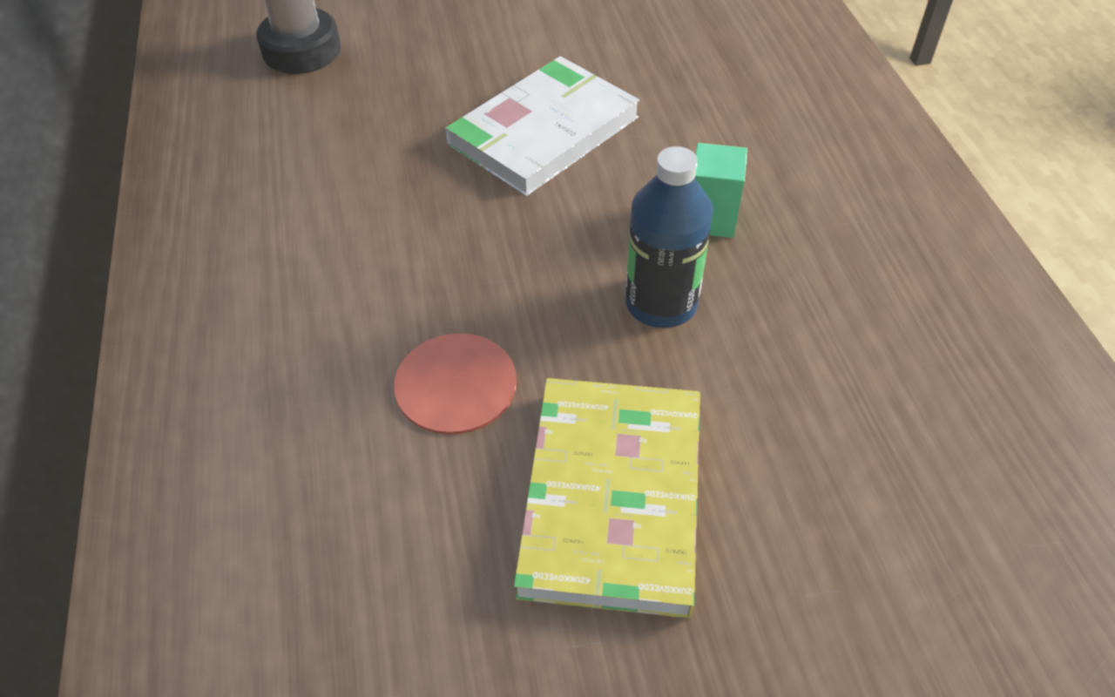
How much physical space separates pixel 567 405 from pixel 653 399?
69 mm

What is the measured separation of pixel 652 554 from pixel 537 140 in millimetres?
465

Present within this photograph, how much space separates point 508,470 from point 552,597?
113mm

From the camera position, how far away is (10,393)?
798 mm

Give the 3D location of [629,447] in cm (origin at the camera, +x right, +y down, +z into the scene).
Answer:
(5.5, 7.6, 70.7)

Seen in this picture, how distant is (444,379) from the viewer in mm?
773

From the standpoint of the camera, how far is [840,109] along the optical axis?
0.998m

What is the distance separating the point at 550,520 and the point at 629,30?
66.7 centimetres

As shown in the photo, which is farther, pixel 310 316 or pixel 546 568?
pixel 310 316

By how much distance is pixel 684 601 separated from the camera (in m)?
0.630

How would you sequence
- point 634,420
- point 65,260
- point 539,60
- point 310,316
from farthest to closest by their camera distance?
1. point 539,60
2. point 65,260
3. point 310,316
4. point 634,420

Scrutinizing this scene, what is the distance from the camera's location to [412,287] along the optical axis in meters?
0.844

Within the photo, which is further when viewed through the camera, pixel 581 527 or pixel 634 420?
pixel 634 420

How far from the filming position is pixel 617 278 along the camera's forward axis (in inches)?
33.37

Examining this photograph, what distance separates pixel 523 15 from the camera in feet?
3.677

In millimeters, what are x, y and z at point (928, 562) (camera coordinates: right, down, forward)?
(269, 155, 669)

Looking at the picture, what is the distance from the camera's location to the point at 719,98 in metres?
1.014
